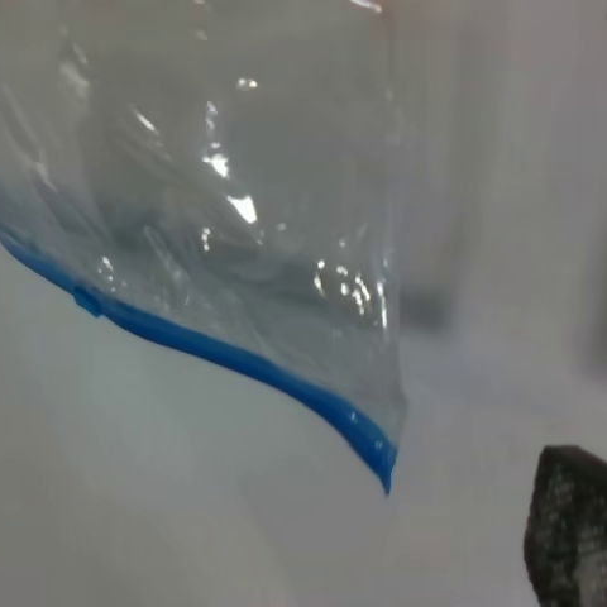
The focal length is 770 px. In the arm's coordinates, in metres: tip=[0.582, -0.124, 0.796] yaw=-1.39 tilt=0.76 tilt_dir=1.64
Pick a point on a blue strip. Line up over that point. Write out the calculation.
Blue strip: pixel (366, 436)
Going straight down, the gripper lands at: (447, 361)
Error right in the picture ≈ -0.018 m
Error up in the picture ≈ -0.026 m
Picture right, in the arm's axes = (cos(yaw), sin(yaw)) = (cos(-1.39), sin(-1.39)) = (0.180, -0.984)
Picture up, in the arm's axes = (-sin(yaw), cos(yaw)) = (0.984, 0.180)
Move = error right · picture right + error up · picture up = -0.018 · (0.180, -0.984) + (-0.026) · (0.984, 0.180) = (-0.029, 0.013) m
Goal = tip + move = (0.582, -0.124) + (-0.029, 0.013) = (0.553, -0.111) m
Length of the move = √((-0.029)² + 0.013²) = 0.032 m
Lined up before the move (within 0.02 m)? 0.032 ≥ 0.02, so no
